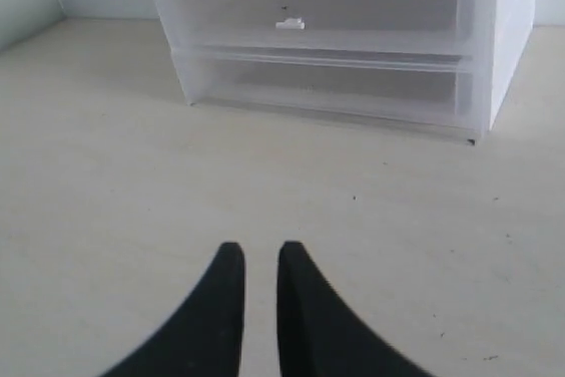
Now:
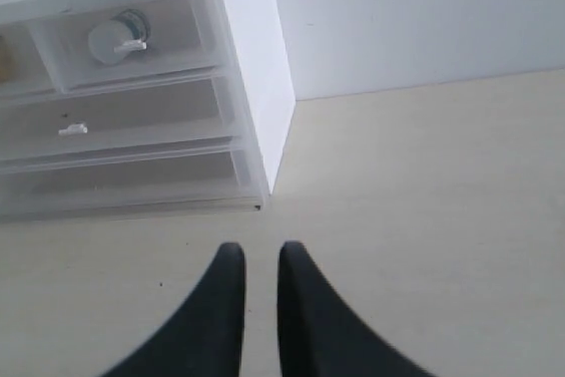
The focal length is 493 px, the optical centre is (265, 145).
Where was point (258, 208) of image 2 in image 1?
[472, 142]
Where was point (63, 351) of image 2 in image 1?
[257, 236]
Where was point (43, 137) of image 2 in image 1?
[259, 28]
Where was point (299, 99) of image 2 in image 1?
[538, 24]
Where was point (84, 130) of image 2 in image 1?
[301, 26]
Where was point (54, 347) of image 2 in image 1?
[249, 230]
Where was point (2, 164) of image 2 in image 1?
[217, 49]
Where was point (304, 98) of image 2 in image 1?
[545, 24]
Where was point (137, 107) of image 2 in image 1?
[361, 8]
